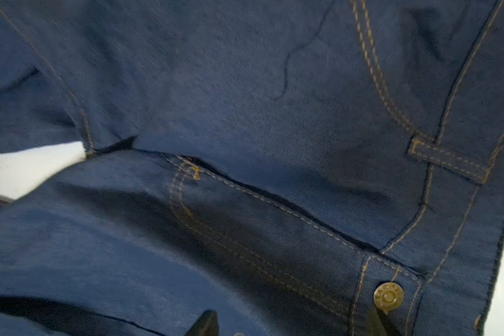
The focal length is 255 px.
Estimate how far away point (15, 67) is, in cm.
26.8
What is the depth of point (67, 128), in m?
0.26
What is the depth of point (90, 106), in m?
0.22
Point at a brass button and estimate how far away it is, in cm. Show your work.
Pixel: (388, 296)
Edges: (378, 286), (399, 307)
Size in pixels = √((399 - 378)² + (307 - 286)²) = 30 px
Actual size ≈ 2.0 cm
Distance = focal length · actual size / size in pixels = 255 · 2.0 / 30 = 17.0 cm
